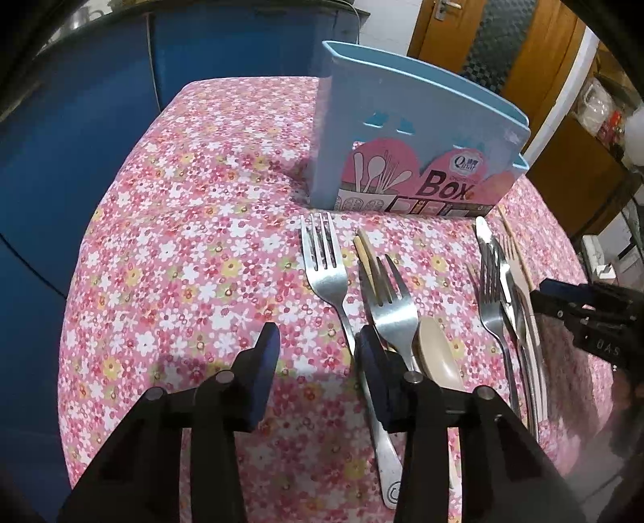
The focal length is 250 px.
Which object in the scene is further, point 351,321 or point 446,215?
point 446,215

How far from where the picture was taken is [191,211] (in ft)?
0.511

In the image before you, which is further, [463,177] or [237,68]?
[237,68]

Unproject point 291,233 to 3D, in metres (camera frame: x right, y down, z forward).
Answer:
(-0.019, -0.022, 0.158)

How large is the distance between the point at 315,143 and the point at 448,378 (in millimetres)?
173

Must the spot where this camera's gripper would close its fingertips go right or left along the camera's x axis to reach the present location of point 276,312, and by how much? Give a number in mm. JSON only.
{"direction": "left", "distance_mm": 23}

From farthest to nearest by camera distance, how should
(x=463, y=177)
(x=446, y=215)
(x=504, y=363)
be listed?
(x=446, y=215) > (x=463, y=177) > (x=504, y=363)

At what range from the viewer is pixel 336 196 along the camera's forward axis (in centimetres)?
16.9

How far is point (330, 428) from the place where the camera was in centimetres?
10.3

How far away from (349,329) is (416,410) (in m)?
0.071

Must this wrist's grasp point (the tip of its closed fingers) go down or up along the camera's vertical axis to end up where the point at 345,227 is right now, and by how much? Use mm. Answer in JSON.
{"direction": "up", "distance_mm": 63}

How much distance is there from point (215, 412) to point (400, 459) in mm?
99

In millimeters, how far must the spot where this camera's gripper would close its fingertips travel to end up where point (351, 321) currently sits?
18

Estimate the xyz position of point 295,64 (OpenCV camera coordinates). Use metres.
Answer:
(-0.088, -0.710, 0.641)

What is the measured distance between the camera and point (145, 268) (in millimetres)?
130

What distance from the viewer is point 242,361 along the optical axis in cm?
9.1

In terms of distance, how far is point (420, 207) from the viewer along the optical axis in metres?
0.185

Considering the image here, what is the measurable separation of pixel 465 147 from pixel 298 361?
0.540 ft

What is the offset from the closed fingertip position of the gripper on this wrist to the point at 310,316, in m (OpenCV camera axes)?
(-0.005, -0.009, 0.001)

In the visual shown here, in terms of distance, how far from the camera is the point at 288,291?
0.449 feet

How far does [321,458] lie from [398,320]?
0.084 metres

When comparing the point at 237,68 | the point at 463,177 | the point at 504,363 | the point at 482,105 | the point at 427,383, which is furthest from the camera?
the point at 237,68

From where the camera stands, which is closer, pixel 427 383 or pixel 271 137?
pixel 427 383

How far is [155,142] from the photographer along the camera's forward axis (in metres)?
0.184

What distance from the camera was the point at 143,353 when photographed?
0.105 m

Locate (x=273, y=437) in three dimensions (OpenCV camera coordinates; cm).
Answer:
(-2.3, 8.1, 9.7)

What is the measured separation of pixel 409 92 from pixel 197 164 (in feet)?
0.570
